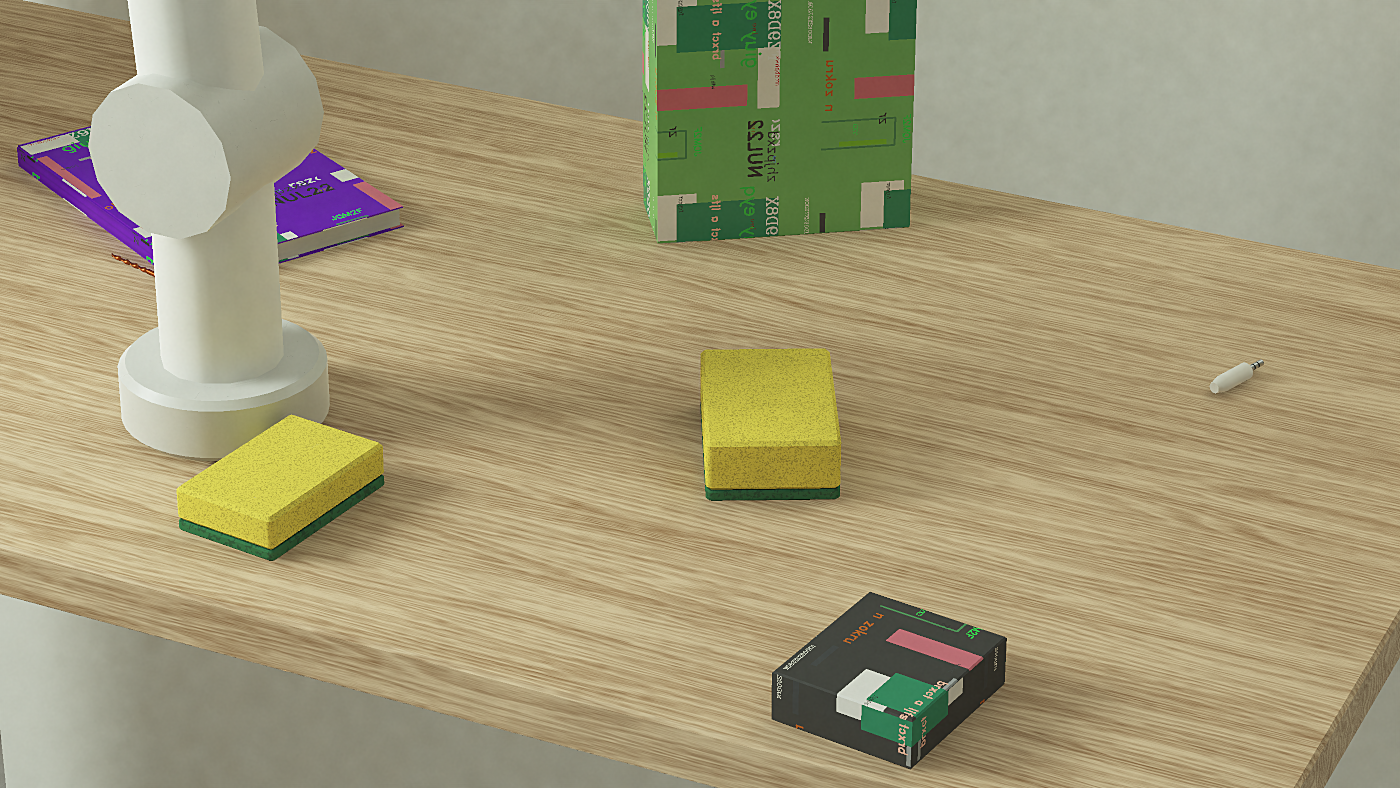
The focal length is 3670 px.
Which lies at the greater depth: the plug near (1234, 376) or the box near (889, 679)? the plug
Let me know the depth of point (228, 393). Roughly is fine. 6 feet
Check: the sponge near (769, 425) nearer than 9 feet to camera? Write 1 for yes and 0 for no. 1
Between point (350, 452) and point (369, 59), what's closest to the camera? point (350, 452)
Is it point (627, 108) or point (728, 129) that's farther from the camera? point (627, 108)
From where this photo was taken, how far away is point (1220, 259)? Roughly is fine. 7 feet
